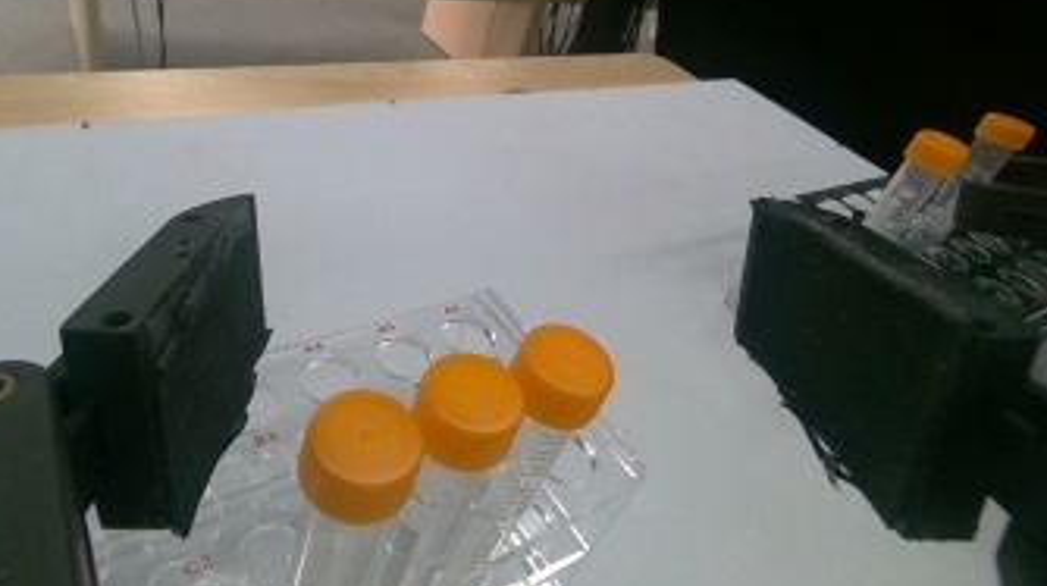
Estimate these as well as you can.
the orange cap located at (362, 455) width estimate ... 19 millimeters
the orange cap located at (362, 455) range from camera ... 114 millimeters
